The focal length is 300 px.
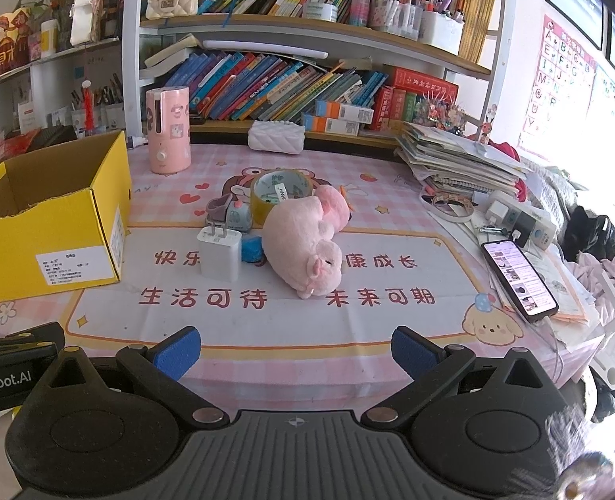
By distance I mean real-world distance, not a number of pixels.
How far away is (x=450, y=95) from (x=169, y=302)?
86.4cm

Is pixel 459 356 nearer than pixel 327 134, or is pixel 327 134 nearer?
pixel 459 356

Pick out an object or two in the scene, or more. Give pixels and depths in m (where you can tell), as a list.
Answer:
- lit phone [519,277]: 0.357 m
- power strip [542,234]: 0.445 m
- alphabet poster [559,82]

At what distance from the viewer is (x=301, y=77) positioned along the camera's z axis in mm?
668

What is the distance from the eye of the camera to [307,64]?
25.84 inches

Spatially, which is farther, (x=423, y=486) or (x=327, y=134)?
(x=327, y=134)

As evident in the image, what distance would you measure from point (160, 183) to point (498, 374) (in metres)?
0.531

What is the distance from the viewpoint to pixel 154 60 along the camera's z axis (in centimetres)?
55.0

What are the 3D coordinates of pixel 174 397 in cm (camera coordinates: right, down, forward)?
(-3.1, 3.5, 5.9)

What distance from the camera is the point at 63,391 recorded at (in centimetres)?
4.9

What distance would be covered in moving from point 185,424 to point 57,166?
0.492 m

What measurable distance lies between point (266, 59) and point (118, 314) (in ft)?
2.174

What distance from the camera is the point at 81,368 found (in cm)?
6.0

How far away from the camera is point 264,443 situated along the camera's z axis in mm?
47

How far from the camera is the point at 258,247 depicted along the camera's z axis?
1.065ft

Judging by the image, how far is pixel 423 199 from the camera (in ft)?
1.741

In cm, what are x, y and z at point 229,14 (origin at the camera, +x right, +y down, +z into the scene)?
(-16.3, -51.8, 48.1)

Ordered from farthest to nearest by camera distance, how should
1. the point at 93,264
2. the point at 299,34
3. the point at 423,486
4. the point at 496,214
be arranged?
the point at 299,34
the point at 496,214
the point at 93,264
the point at 423,486
